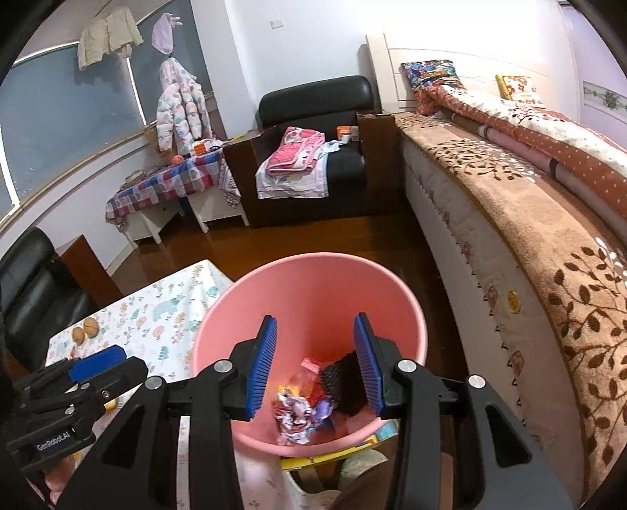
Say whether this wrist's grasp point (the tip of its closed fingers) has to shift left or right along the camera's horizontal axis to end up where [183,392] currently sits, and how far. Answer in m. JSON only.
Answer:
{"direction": "left", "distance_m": 0.047}

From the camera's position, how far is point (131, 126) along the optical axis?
158.8cm

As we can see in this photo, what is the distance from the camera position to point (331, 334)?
0.343m

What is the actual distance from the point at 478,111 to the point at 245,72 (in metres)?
1.588

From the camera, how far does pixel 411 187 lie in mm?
1039

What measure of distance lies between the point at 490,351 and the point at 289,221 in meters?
1.208

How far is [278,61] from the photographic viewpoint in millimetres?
1340

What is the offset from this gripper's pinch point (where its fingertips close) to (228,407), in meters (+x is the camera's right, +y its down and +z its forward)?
(-0.028, 0.010, -0.067)

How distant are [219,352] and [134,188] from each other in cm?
176.4

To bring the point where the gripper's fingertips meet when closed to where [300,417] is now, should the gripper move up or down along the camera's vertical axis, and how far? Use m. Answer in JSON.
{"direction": "down", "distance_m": 0.173}

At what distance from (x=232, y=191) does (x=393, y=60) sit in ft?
4.501

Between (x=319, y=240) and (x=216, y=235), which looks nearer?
(x=319, y=240)

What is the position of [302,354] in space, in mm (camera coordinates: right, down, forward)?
(-19, 149, 357)

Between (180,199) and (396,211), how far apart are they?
183.8 cm

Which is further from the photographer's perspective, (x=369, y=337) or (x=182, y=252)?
(x=182, y=252)

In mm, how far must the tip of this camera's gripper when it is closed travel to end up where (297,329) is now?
220

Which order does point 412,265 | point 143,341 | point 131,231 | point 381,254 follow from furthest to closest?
point 131,231
point 381,254
point 412,265
point 143,341

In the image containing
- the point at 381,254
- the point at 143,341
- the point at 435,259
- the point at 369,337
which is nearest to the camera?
the point at 369,337

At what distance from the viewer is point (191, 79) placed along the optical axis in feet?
3.981

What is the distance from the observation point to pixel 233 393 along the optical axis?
0.222 ft

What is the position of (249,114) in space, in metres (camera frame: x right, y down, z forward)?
(-0.497, -1.099, 1.564)

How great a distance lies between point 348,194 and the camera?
121.4 cm

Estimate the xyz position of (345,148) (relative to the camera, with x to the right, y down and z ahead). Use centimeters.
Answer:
(16.7, -59.0, 118.8)

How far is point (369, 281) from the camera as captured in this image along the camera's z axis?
266 millimetres

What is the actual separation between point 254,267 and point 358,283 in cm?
97.9

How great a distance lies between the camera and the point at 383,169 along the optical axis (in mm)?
1108

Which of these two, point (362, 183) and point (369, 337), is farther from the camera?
point (362, 183)
